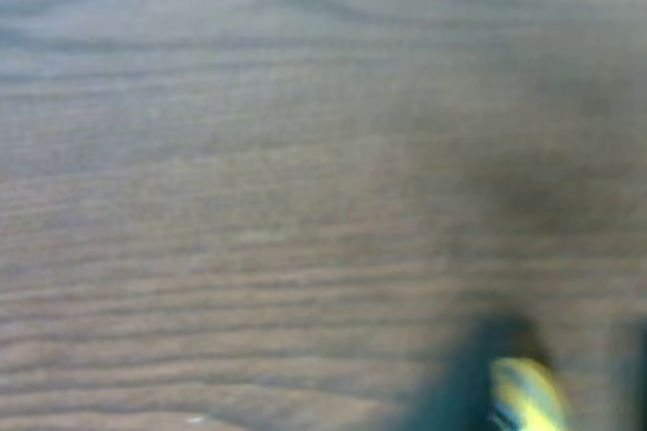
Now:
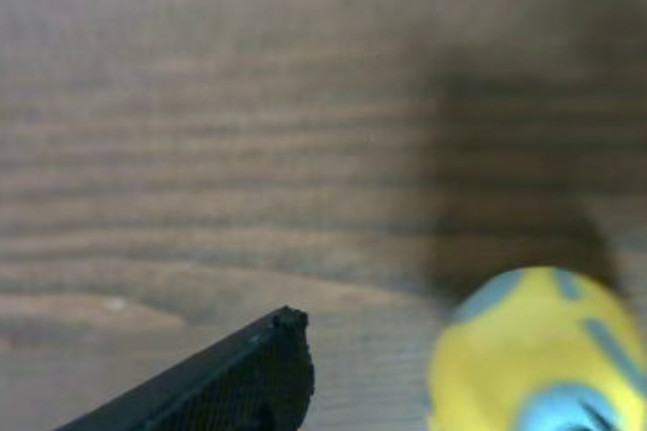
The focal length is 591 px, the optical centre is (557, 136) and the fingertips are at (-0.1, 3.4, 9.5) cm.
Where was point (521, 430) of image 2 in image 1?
out of view
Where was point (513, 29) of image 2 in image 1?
[498, 210]
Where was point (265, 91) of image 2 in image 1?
[320, 255]
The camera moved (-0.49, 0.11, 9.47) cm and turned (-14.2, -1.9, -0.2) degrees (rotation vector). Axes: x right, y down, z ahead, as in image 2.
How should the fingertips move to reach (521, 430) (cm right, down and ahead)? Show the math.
Same point in image 1: out of view, so can't triangulate
Depth by eye ≈ 11.7 cm
Right of the camera = (x - centre x) · depth / focal length = (521 - 557) · 11.7 / 591 = -0.7 cm
Down from the camera = (y - centre y) · depth / focal length = (430 - 136) · 11.7 / 591 = 5.8 cm
Offset = (right, down, depth) - fingertips = (-0.7, 5.8, 11.7) - (-0.1, 3.4, 9.5) = (-0.6, 2.4, 2.2) cm
If I closed now, would that point be between the fingertips? no
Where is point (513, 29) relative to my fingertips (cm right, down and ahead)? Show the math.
Same point in image 1: (498, 210)
Lens distortion: small
Without the rotation = (498, 210) rotated by (14.2, 1.9, 0.2) degrees = (518, 63)
Shift in y = 63 - 29 = 34 px
Pixels from centre = 63 - 136 = -73 px
Depth = (focal length · move down - pixels from centre · move ahead) / shift = (591 · 0.11 - (-73) · 9.47) / 34 = (65.01 - (-691.31)) / 34 = 756.32 / 34 = 22.2 cm
Right of the camera = (x - centre x) · depth / focal length = (513 - 557) · 22.2 / 591 = -1.7 cm
Down from the camera = (y - centre y) · depth / focal length = (29 - 136) · 22.2 / 591 = -4.0 cm
Offset = (right, down, depth) - fingertips = (-1.7, -4.0, 22.2) - (-0.1, 3.4, 9.5) = (-1.6, -7.4, 12.7) cm
If I closed now, would that point be between the fingertips? no
